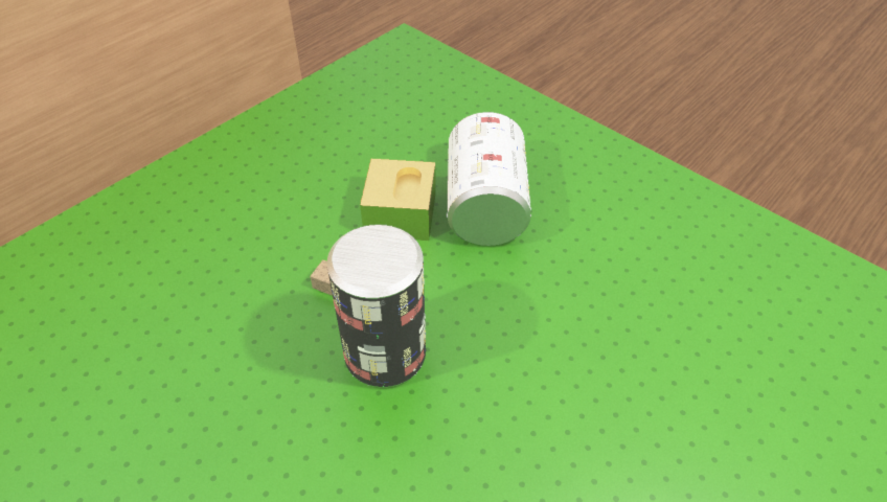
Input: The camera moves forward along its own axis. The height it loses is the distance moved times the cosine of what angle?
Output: 42 degrees
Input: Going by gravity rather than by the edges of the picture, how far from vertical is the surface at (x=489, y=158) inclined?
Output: 88 degrees
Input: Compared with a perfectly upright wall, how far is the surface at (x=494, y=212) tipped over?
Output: 0 degrees
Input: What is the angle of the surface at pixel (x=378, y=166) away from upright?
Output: 90 degrees
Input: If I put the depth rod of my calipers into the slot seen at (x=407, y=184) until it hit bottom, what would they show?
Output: 0.008 m
